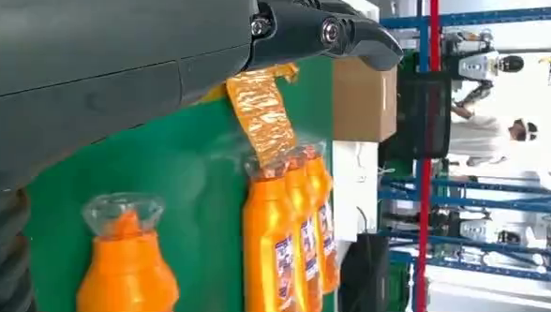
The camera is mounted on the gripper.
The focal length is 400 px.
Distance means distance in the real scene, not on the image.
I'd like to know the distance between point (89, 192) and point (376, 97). 69.1 cm
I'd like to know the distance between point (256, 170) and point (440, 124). 172.6 cm
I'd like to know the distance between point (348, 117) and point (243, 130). 41.5 cm
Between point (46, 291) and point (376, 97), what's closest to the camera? point (46, 291)
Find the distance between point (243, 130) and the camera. 58.4 cm
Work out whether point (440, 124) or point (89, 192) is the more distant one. point (440, 124)
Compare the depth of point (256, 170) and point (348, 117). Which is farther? point (348, 117)
